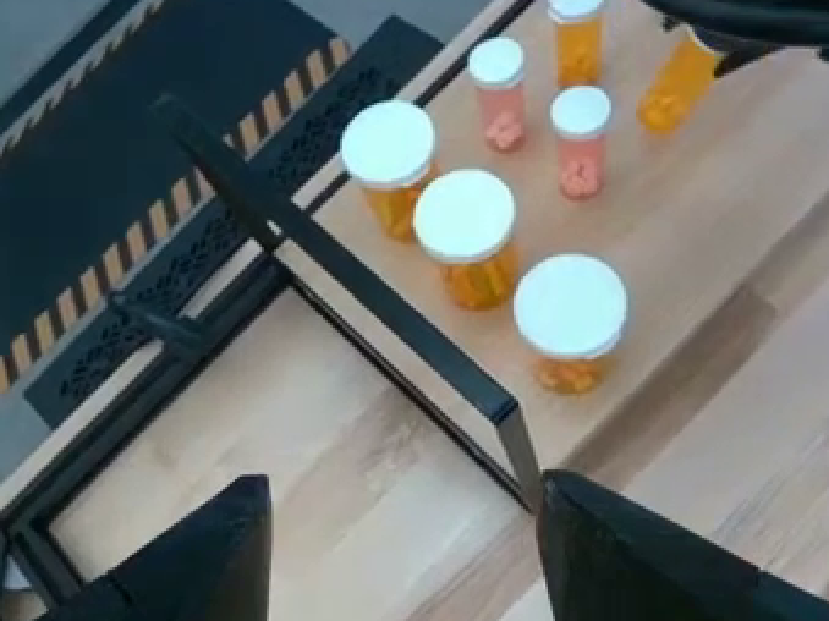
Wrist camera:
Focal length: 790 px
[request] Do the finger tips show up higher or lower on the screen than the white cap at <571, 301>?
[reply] lower
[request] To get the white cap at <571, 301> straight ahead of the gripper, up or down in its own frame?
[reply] down
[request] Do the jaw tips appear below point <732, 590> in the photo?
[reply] no
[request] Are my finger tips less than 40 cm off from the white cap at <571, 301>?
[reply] yes
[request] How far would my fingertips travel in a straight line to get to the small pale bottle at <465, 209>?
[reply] ~27 cm
